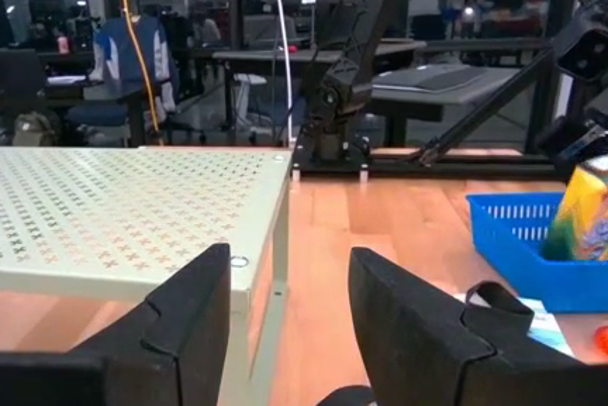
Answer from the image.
1. How far should you strafe to line up with the box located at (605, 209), in centimeters? Answer in JSON. Use signs: + is left.
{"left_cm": -27.1}
2. Does the TCP fall short of the box after 56cm along its heading? Answer in JSON.
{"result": false}
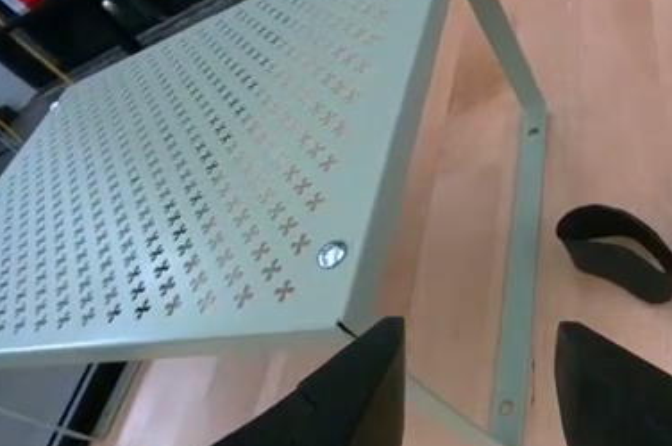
3. How far should you strafe to line up with the pale green box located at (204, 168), in centimeters? Answer in JSON. Use signs: + is left.
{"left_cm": 9.9}
4. Does the TCP fall short of the pale green box after 20cm along its heading? Answer in JSON.
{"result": false}
